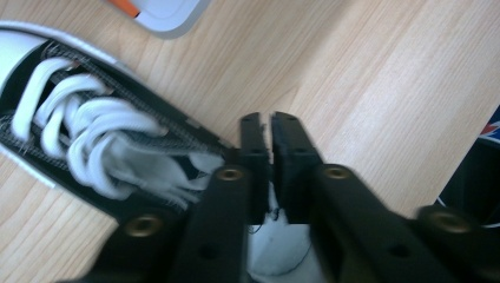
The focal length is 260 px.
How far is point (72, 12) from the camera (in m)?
0.191
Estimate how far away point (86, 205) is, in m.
0.182
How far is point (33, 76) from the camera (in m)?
0.139
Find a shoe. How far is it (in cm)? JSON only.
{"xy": [98, 137], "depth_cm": 13.9}
